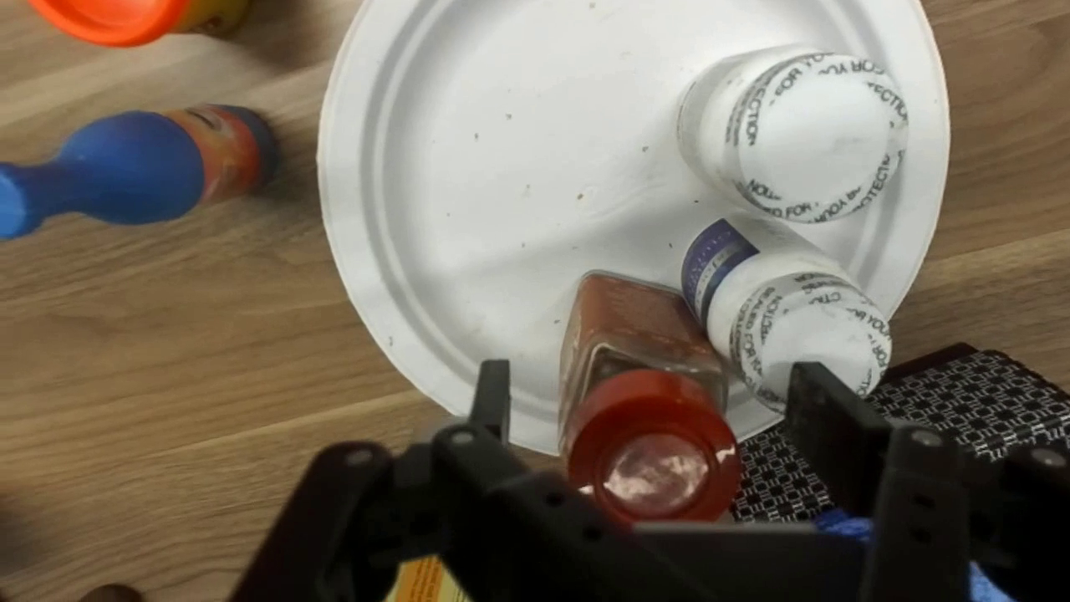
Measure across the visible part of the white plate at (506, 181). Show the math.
Actual size ~ 21.8 cm
Opposite edges: (326, 226), (934, 226)
Apparent size = 934 - 326 = 608 px
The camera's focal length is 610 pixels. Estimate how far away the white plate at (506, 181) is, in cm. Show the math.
Distance from the camera = focal length * actual size / apparent size = 610 * 21.8 / 608 = 21.9 cm
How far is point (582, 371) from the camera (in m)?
0.175
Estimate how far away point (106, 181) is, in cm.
16.2
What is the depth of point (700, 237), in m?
0.221
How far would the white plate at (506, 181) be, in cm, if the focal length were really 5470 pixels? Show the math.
Distance from the camera = focal length * actual size / apparent size = 5470 * 21.8 / 608 = 196.1 cm
